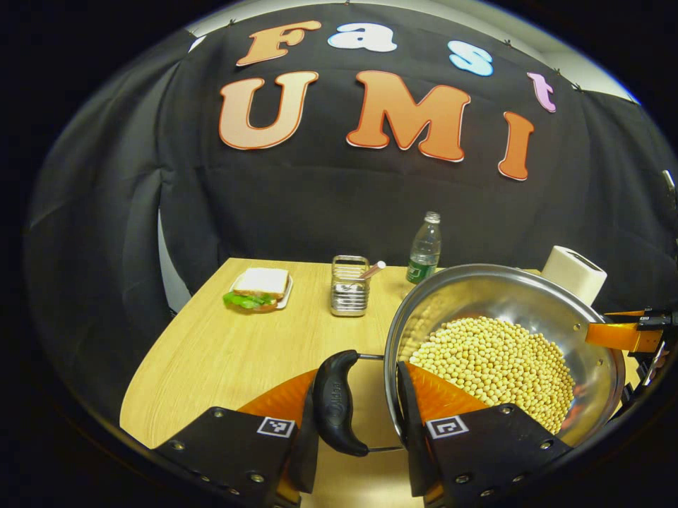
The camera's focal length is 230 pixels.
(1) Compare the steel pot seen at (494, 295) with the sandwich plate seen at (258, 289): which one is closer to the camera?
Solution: The steel pot.
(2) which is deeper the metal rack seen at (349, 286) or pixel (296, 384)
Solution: The metal rack seen at (349, 286).
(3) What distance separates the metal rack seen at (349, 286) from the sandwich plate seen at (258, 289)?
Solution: 18.7 centimetres.
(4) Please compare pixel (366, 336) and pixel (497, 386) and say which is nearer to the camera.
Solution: Pixel (497, 386).
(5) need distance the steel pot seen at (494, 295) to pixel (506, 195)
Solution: 64.1 centimetres.
